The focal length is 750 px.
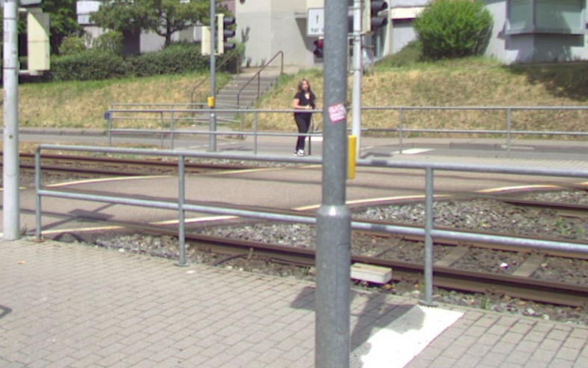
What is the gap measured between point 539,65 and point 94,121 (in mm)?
14643

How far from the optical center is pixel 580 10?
27.6 metres

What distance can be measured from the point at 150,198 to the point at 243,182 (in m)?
1.58

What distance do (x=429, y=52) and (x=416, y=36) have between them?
17.8 ft

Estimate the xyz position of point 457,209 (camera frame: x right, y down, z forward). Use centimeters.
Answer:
(179, 25, 895)

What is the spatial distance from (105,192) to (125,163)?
456 cm

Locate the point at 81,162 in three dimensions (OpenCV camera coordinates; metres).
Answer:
(-4.36, -0.39, 14.98)

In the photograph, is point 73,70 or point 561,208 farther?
point 73,70

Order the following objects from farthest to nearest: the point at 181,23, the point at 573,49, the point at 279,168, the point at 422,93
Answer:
the point at 181,23
the point at 573,49
the point at 422,93
the point at 279,168

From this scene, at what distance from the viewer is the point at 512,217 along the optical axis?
885 cm

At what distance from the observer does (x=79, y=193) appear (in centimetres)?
988

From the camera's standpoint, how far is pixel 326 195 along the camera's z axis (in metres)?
9.33

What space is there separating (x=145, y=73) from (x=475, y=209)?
2623 centimetres

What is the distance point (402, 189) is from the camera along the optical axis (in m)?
10.2

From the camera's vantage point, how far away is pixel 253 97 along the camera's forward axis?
26.0 metres

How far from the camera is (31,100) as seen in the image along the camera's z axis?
2999cm

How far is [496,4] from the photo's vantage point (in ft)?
96.3

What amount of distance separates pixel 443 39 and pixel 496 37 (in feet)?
6.19

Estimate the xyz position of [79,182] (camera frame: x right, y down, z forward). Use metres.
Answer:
(-3.14, 0.00, 10.70)

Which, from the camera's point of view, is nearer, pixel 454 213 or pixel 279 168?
pixel 454 213

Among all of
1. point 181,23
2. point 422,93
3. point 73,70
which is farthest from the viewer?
point 73,70

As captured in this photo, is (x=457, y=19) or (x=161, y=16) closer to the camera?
(x=457, y=19)

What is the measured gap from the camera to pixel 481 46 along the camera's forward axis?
30300mm
